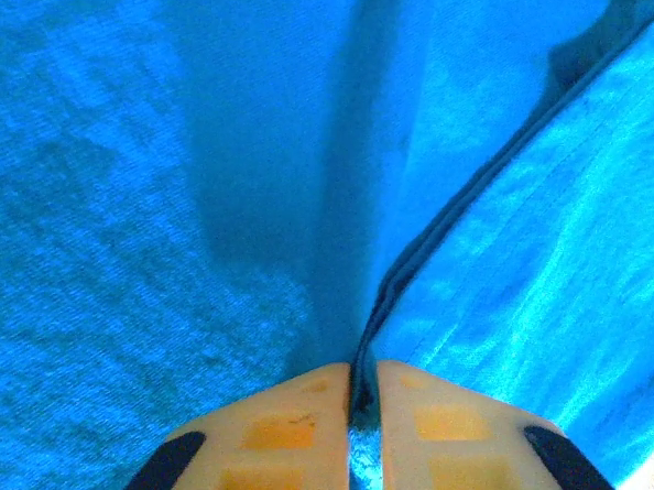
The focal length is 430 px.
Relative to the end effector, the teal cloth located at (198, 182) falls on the left.
